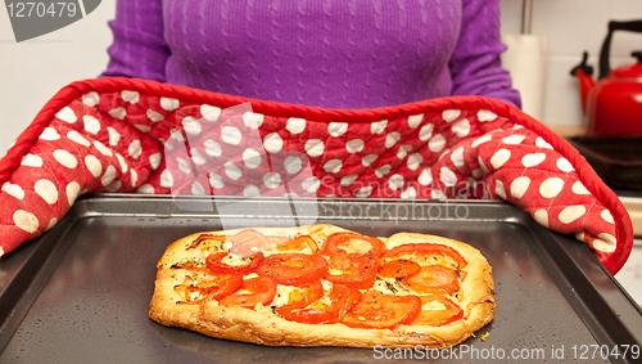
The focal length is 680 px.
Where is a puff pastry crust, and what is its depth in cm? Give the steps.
Pixel: (316, 335)
Endpoints: (152, 299), (493, 304)
Size in the image = √((493 - 152)² + (304 - 299)²) = 341 px
Physical size ≈ 23.5 cm
Depth = focal length · physical size / size in the image = 680 · 23.5 / 341 = 46.9 cm
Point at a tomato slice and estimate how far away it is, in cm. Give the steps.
Pixel: (425, 254)
Endpoints: (383, 254), (465, 260)
Size in the image = √((465 - 383)² + (260 - 254)²) = 82 px
Physical size ≈ 6.6 cm
Depth = focal length · physical size / size in the image = 680 · 6.6 / 82 = 54.7 cm
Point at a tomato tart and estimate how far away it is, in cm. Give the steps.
Pixel: (324, 288)
Endpoints: (157, 283), (491, 293)
Size in the image = √((491 - 157)² + (293 - 283)²) = 334 px
Physical size ≈ 24.9 cm
Depth = focal length · physical size / size in the image = 680 · 24.9 / 334 = 50.7 cm
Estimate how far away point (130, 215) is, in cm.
60.9
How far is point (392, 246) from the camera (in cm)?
56.1
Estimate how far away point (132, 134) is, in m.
0.63
